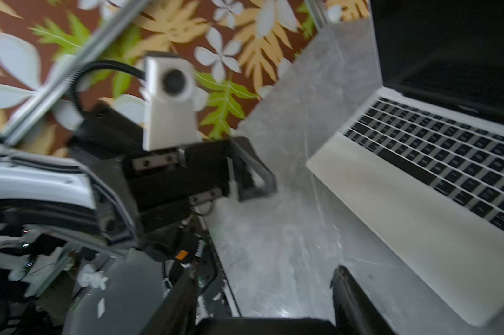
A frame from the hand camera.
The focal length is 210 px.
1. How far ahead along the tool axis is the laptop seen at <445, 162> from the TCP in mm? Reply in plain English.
198 millimeters more.
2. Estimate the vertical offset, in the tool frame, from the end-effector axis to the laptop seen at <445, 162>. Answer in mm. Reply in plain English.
You'd move 47 millimeters down.
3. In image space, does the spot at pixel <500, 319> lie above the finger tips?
No.
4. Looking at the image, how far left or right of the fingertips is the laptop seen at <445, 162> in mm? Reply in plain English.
From here, 247 millimeters right.
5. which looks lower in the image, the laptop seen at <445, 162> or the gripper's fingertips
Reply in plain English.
The gripper's fingertips are lower in the image.
